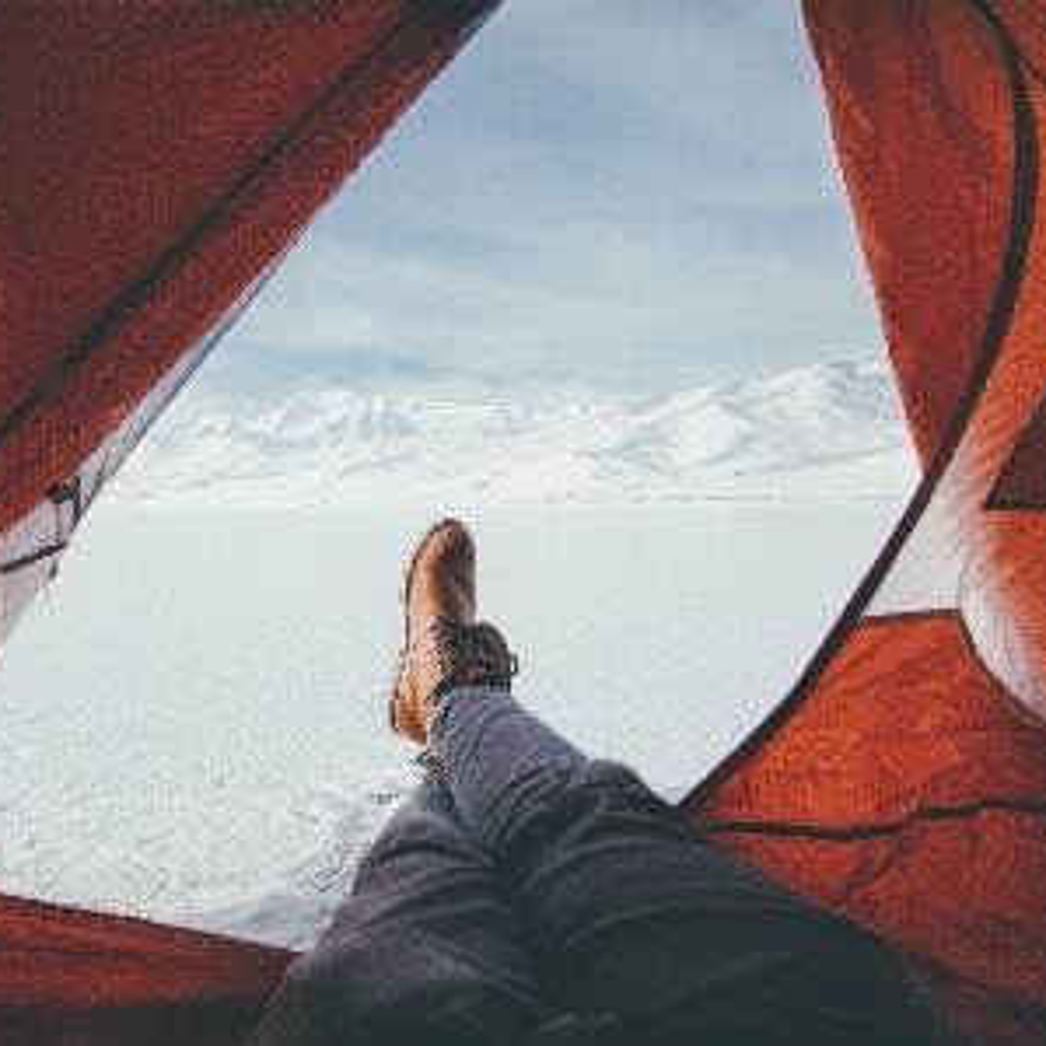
Input: From the camera, how far is the boot sole at pixel [407, 631] in centimeters? Format: JSON
Output: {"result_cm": 138.1}
Input: I need to know which of the brown leather boot at pixel [442, 631] and pixel [1012, 390] is farther from the camera. Format: JSON
Output: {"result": "brown leather boot at pixel [442, 631]"}
Input: What's the camera depth reading for pixel [1016, 316] in centimeters? Format: JSON
Output: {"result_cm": 82.7}
Input: More than 40 centimetres between the camera and pixel [201, 271]? Format: JSON
Output: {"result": true}
Input: Distance between pixel [1012, 390] and the brown leather boot at pixel [442, 631] please
(Unit: centimeters) Format: JSON
Output: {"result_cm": 66.5}
Input: What distance is pixel [785, 732] from the camera at in centimeters? Format: JSON
Output: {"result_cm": 94.4}
